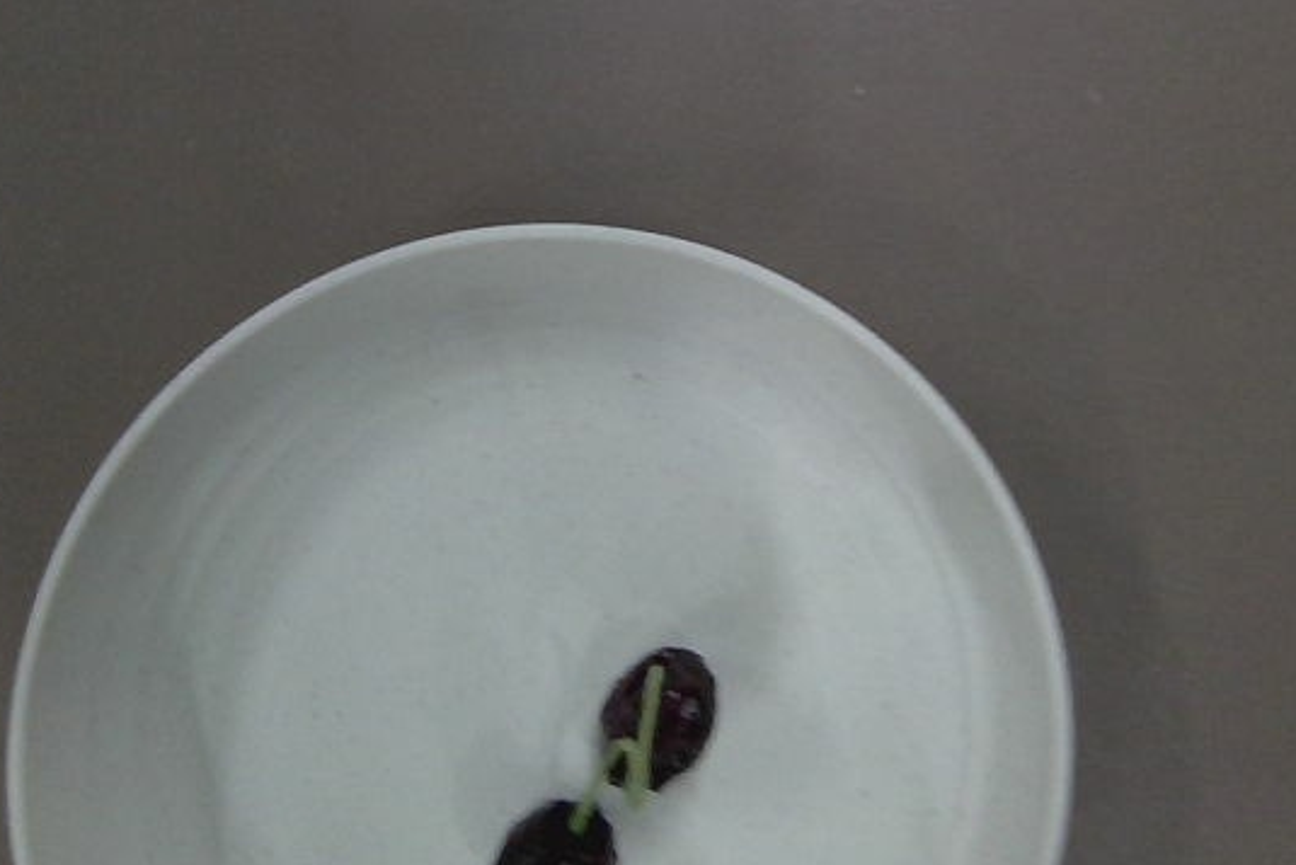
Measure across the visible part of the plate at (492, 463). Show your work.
True size ≈ 18.4 cm
Edges: (49, 574), (1040, 574)
Apparent size = 1040 − 49 = 991 px
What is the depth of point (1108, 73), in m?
0.252
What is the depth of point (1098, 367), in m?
0.246
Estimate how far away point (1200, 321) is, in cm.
24.8
